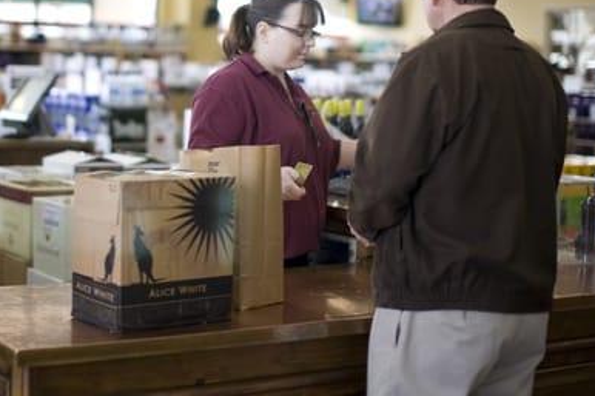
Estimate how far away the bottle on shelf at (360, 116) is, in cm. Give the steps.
Opposite edges: (359, 98), (356, 137)
Actual span ≈ 16.9 cm
Span in pixels = √((359 − 356)² + (137 − 98)²) = 39 px
Focal length ≈ 1170 px
Distance = focal length × actual span ÷ span in pixels = 1170 × 16.9 ÷ 39 = 507.0 cm
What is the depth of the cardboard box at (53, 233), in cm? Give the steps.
Opposite edges: (54, 196), (54, 280)
Actual span ≈ 32.0 cm
Span in pixels = 280 − 196 = 84 px
Distance = focal length × actual span ÷ span in pixels = 1170 × 32.0 ÷ 84 = 445.7 cm
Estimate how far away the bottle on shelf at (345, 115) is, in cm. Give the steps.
Opposite edges: (346, 98), (348, 137)
Actual span ≈ 16.0 cm
Span in pixels = √((348 − 346)² + (137 − 98)²) = 39 px
Distance = focal length × actual span ÷ span in pixels = 1170 × 16.0 ÷ 39 = 480.0 cm
